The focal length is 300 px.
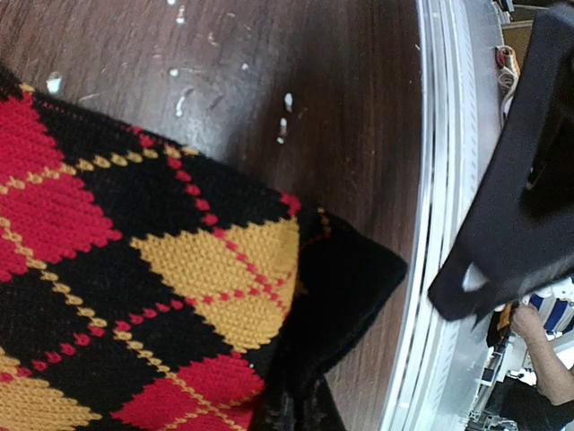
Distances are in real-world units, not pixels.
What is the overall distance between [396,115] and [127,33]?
12.2cm

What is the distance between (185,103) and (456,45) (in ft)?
0.848

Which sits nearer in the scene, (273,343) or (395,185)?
(273,343)

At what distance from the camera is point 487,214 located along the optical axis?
57 mm

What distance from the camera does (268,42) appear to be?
80 mm

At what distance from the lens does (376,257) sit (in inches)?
3.31

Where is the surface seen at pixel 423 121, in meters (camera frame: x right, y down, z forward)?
(0.076, -0.061, 0.161)

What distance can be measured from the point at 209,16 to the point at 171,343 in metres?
0.083

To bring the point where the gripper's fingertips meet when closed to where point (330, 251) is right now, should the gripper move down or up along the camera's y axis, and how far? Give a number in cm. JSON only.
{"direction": "up", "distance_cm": 4.5}

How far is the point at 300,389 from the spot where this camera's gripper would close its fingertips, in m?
0.020

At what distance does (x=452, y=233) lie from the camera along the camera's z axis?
205mm

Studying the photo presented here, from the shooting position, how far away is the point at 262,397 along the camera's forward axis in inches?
2.94

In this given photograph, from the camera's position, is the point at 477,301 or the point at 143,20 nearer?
the point at 143,20

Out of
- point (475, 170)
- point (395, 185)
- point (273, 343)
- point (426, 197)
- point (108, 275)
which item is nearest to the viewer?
point (108, 275)

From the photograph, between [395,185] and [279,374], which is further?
[395,185]

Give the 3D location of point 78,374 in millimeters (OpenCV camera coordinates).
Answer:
(-44, 31, 45)

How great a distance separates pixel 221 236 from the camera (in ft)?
0.203

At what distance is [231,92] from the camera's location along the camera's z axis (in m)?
0.074

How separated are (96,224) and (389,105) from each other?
129 mm

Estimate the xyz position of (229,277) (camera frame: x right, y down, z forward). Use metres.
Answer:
(-0.014, 0.011, 0.065)

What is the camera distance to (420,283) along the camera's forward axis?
0.557 feet

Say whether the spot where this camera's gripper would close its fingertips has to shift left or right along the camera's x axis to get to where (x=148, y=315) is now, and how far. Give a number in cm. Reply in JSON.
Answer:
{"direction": "left", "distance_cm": 3.2}

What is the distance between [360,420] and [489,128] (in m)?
0.338

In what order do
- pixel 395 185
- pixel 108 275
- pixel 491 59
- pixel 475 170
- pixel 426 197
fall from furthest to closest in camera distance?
pixel 491 59 → pixel 475 170 → pixel 426 197 → pixel 395 185 → pixel 108 275

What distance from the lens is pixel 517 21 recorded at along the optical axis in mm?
1585

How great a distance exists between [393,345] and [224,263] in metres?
0.131

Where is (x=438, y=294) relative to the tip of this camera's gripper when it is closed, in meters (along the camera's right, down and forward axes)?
(0.052, -0.027, 0.008)
